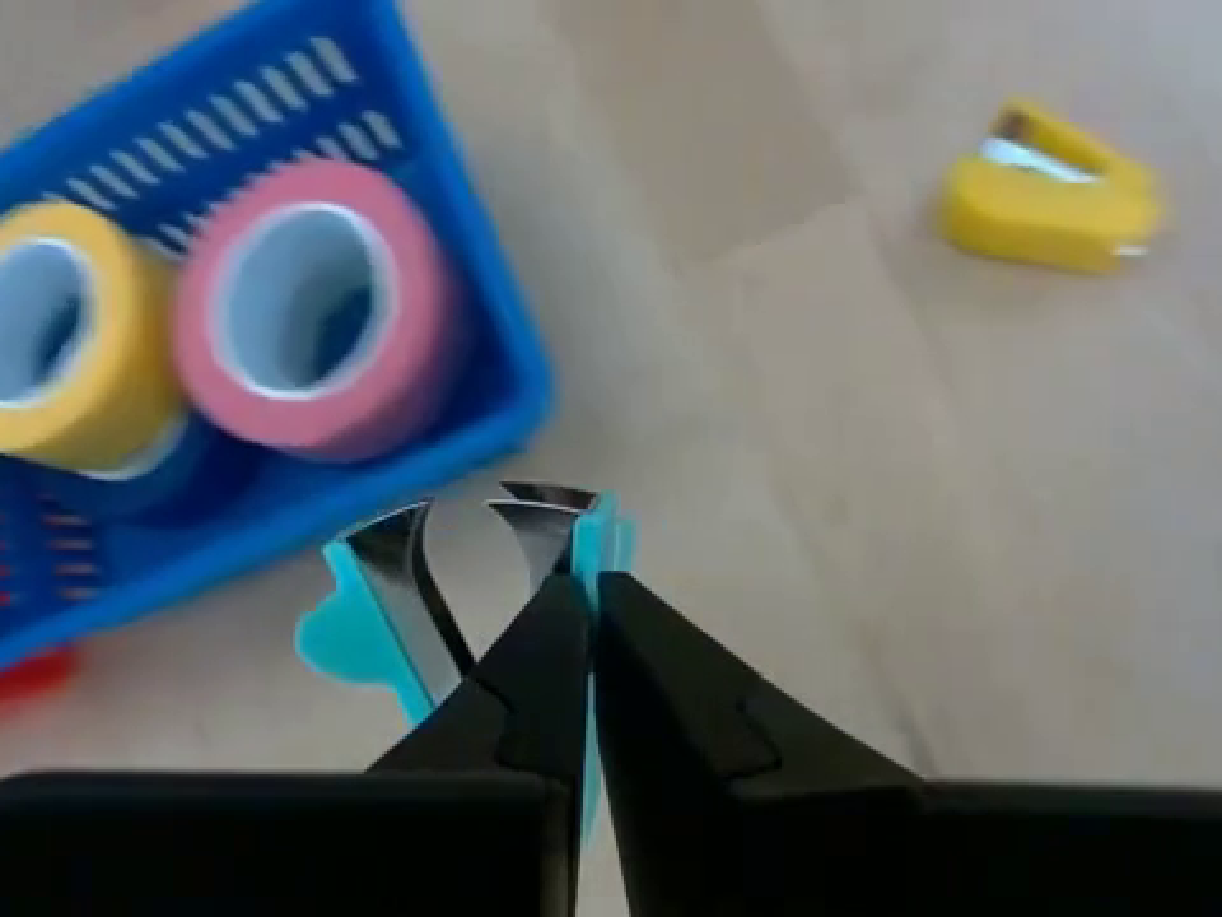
Input: the pink roll @ (322, 238) how wide
Measure in metres.
Output: 0.063 meters.
